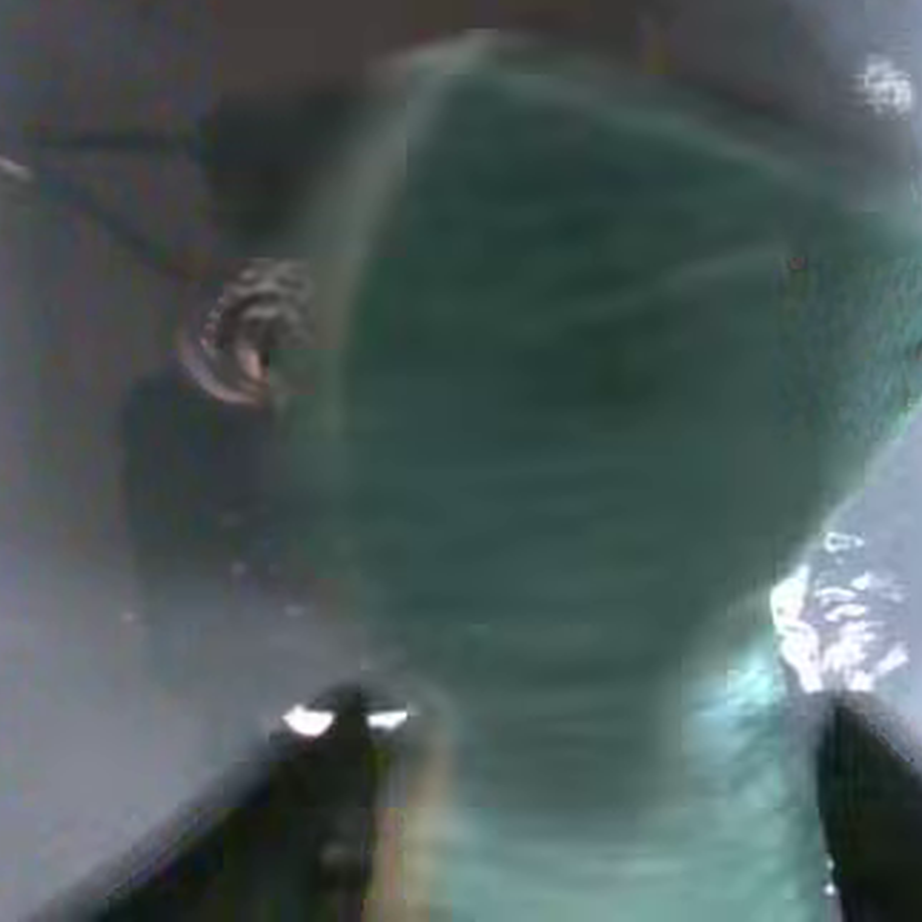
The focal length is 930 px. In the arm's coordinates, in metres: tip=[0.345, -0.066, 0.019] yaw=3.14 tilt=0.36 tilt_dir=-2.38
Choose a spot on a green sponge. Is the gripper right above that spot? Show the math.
Green sponge: at (619, 436)
Where the gripper would land: (543, 641)
Offset right in the picture ≈ 0.009 m
Offset up in the picture ≈ 0.026 m
Picture right, in the arm's axes = (cos(yaw), sin(yaw)) = (cos(3.14), sin(3.14)) = (-1.000, 0.002)
Picture up, in the arm's axes = (-sin(yaw), cos(yaw)) = (-0.002, -1.000)
Move = offset right * picture right + offset up * picture up = 0.009 * (-1.000, 0.002) + 0.026 * (-0.002, -1.000) = (-0.009, -0.026) m
New position = tip + move = (0.345, -0.066) + (-0.009, -0.026) = (0.336, -0.092) m
Distance to move = sqrt((-0.009)^2 + (-0.026)^2) = 0.028 m
Lined up (within 0.02 m)? 0.028 >= 0.02, so no
